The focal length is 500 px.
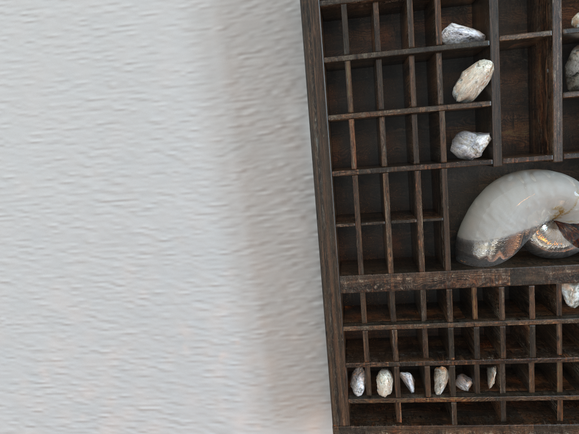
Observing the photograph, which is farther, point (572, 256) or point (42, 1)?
point (42, 1)

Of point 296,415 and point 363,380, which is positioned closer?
point 363,380

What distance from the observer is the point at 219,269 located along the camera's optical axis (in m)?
0.48

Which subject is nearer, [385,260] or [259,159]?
[385,260]

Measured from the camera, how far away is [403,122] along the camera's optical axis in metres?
0.43

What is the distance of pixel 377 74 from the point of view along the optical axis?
0.38m

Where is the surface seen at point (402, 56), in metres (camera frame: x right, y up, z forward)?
(0.08, 0.12, 0.38)

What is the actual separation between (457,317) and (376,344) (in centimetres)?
8

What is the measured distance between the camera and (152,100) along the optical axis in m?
0.47

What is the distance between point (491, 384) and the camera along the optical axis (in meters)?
0.41

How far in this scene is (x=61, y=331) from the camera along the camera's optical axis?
1.66 ft

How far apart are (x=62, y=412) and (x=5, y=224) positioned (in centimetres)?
20

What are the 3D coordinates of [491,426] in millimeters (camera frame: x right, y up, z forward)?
(162, -171, 403)

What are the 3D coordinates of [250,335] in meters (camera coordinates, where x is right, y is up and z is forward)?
(-0.04, -0.12, 0.48)

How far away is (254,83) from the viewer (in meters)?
0.46

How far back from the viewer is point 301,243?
1.53 ft

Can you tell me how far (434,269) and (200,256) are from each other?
0.22m

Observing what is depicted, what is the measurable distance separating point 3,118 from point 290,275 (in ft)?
1.05

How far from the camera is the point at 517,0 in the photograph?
40cm

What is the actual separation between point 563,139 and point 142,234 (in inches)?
15.1

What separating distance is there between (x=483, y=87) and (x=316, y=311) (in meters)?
0.24
